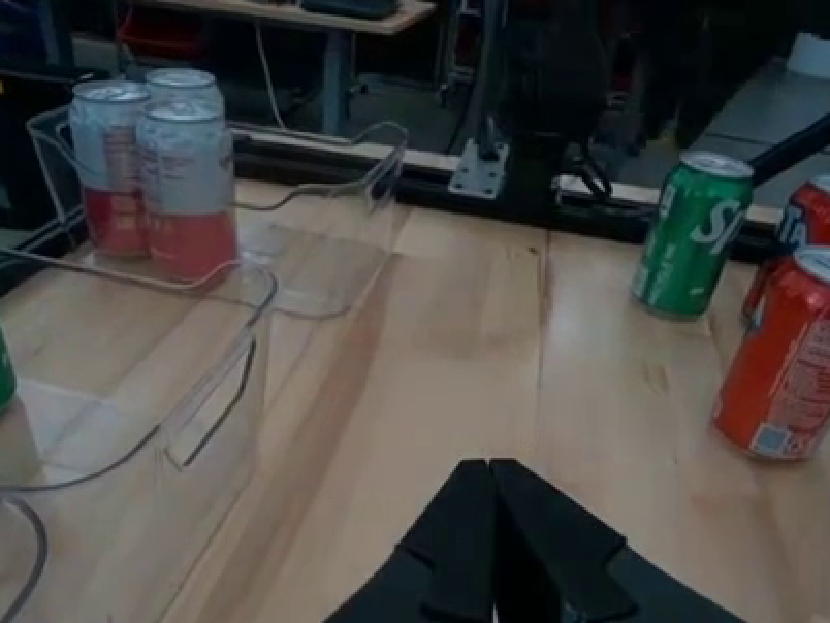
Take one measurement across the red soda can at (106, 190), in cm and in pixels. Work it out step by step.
Physical size ~ 12.7 cm
Endpoints: (106, 252), (108, 81)
Size in the image = sqrt((108 - 106)**2 + (252 - 81)**2) = 171 px
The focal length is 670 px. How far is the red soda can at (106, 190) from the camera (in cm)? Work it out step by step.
Distance = focal length * physical size / size in the image = 670 * 12.7 / 171 = 49.8 cm
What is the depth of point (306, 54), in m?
2.924
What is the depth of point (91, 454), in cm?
36.2
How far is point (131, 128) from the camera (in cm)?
47.9
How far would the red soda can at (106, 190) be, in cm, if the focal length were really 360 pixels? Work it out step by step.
Distance = focal length * physical size / size in the image = 360 * 12.7 / 171 = 26.7 cm
